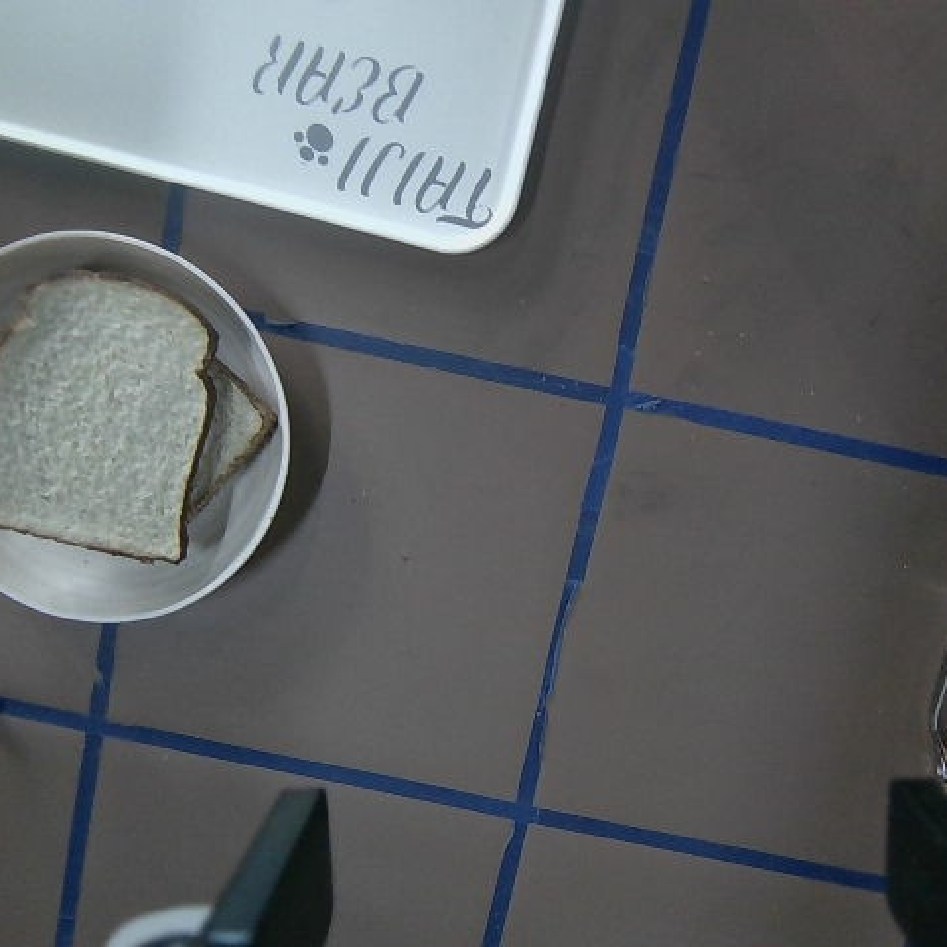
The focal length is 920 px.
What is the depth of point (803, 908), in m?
0.524
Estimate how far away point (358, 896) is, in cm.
52.6
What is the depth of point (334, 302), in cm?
48.3
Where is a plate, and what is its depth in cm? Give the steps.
Location: (64, 581)
Edge pixels: (10, 597), (179, 258)
Size in the image = √((179 − 10)² + (597 − 258)²) = 379 px
True size ≈ 20.0 cm
Distance from the camera = focal length × true size / size in the image = 920 × 20.0 / 379 = 48.5 cm
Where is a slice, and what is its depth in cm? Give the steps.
Location: (93, 405)
Edge pixels: (68, 541), (123, 279)
Size in the image = √((123 − 68)² + (541 − 279)²) = 268 px
True size ≈ 13.3 cm
Distance from the camera = focal length × true size / size in the image = 920 × 13.3 / 268 = 45.7 cm
